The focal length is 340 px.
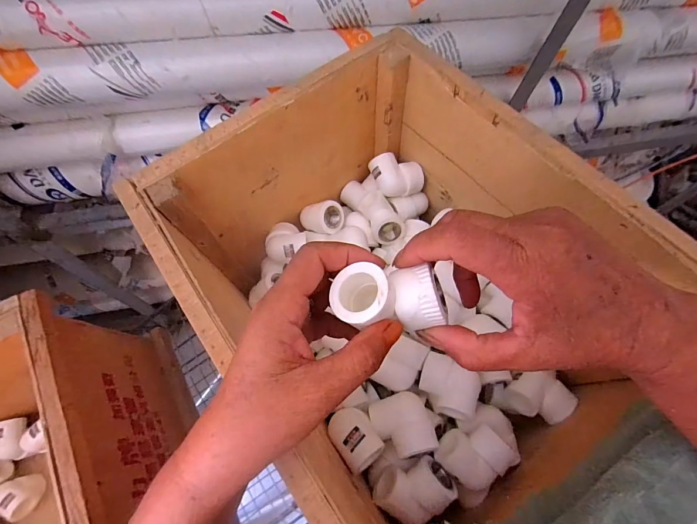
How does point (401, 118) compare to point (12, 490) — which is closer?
point (401, 118)

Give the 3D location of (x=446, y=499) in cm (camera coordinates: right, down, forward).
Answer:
(8.4, 20.4, 29.5)

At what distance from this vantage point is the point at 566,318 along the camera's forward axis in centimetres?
16.2

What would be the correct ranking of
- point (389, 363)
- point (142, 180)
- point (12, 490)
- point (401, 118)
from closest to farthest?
point (142, 180)
point (389, 363)
point (401, 118)
point (12, 490)

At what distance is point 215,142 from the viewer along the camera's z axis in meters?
0.298

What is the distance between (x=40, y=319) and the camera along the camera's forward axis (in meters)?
0.340

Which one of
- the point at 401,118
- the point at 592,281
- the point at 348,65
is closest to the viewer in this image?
the point at 592,281

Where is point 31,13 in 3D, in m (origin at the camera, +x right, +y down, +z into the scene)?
(-0.430, -0.337, 0.467)

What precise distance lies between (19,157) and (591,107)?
1.228 m

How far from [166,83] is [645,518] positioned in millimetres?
694

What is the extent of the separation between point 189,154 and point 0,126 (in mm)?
573

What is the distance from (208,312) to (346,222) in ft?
0.815

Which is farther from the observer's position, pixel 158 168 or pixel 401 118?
pixel 401 118

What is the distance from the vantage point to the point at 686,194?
5.186 feet

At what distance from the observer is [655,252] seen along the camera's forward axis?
0.249 metres

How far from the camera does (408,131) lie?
1.380 ft

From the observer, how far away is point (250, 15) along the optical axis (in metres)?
0.523

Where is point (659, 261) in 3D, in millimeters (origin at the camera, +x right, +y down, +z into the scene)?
(227, 0, 251)

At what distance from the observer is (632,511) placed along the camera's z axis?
183 mm

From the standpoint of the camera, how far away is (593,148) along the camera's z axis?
35.75 inches

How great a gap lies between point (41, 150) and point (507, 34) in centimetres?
85.4

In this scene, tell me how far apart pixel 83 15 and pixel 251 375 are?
0.603m

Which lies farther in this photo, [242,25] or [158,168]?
[242,25]
